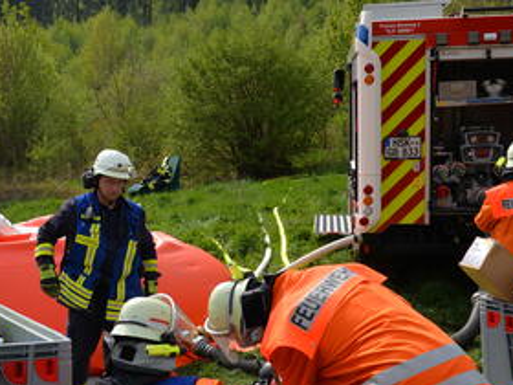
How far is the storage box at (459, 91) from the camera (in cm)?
891.4
